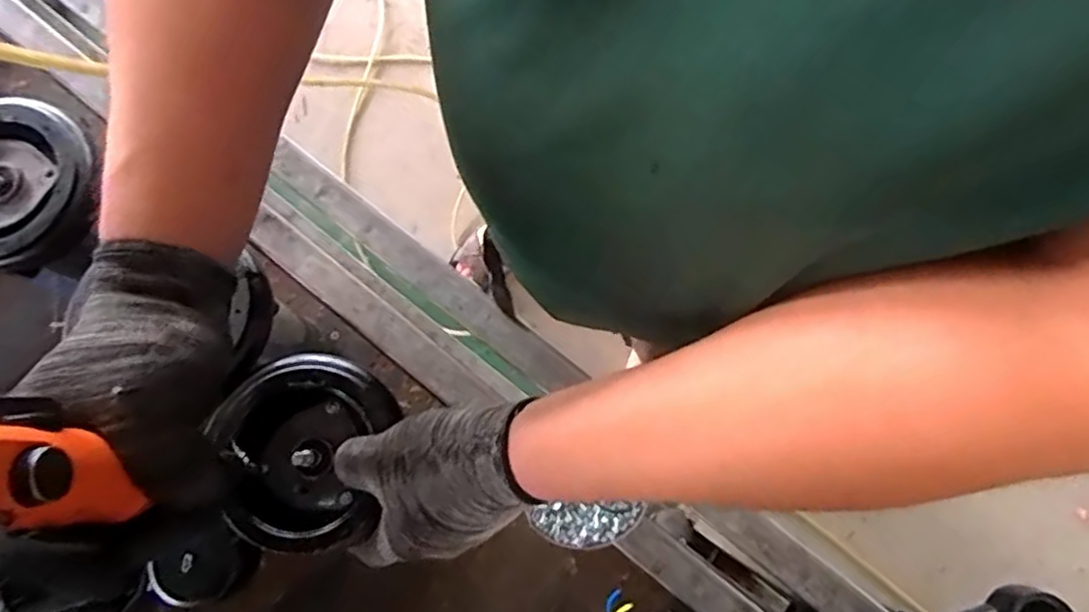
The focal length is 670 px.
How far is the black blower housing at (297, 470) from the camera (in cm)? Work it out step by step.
Opposite edges: (304, 352), (304, 553)
Real size ≈ 12.5 cm
Size in the image = 553 − 352 = 201 px
Depth = focal length × real size ÷ size in the image = 670 × 12.5 ÷ 201 = 41.7 cm
